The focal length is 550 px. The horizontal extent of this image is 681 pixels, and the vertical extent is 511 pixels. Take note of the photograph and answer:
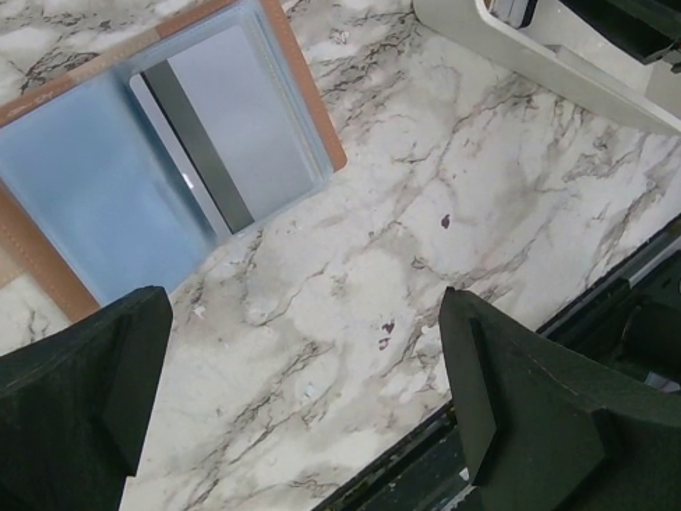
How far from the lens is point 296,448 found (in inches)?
13.74

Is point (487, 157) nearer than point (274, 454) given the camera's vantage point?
No

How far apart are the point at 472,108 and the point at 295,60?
5.35 inches

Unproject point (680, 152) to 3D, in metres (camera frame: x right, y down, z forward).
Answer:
(0.316, -0.095, 0.507)

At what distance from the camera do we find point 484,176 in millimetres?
373

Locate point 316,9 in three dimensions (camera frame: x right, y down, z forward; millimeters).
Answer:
(-12, -125, 272)

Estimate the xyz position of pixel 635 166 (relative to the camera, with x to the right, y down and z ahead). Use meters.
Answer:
(0.255, -0.077, 0.472)

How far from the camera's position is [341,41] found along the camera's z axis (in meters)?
0.28

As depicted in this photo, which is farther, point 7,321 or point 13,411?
point 7,321

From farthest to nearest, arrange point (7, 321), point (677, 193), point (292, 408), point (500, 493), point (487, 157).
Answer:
point (677, 193), point (487, 157), point (292, 408), point (7, 321), point (500, 493)

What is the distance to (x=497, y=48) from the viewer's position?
30.0 centimetres

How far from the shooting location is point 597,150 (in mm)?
435

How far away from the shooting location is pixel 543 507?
0.09 meters

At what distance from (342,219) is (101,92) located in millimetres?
148

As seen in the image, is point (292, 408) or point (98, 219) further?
point (292, 408)

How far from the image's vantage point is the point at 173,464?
0.30 metres

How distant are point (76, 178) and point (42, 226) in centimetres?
2.3

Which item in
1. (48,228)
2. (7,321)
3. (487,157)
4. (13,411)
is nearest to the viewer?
(13,411)

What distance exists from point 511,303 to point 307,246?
0.20 m

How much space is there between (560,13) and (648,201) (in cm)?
22.2

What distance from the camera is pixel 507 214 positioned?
396 millimetres

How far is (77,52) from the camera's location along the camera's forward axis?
22.0cm

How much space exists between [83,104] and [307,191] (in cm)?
11.0
